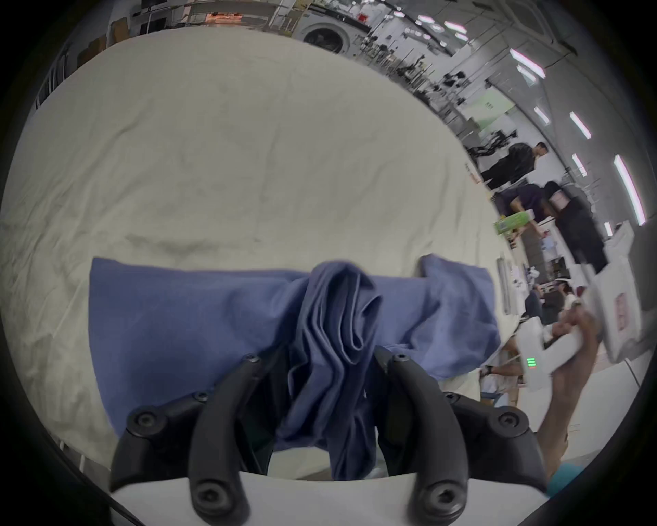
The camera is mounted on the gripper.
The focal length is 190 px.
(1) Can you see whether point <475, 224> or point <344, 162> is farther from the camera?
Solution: point <475, 224>
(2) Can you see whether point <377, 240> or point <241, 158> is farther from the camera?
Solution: point <377, 240>
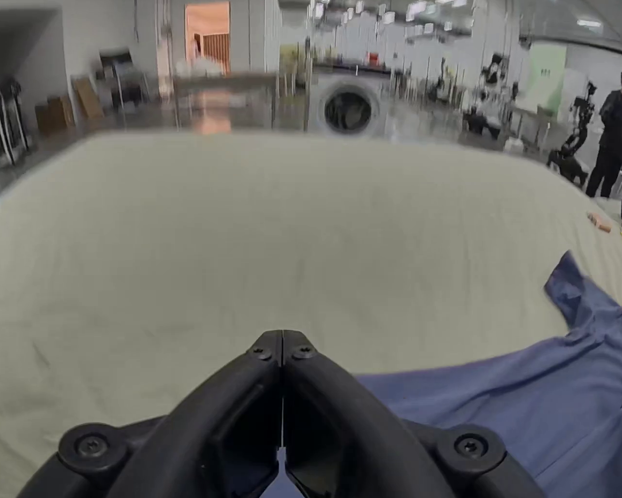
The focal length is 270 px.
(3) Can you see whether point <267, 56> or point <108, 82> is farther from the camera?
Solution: point <267, 56>
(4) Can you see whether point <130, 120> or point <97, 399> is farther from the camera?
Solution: point <130, 120>
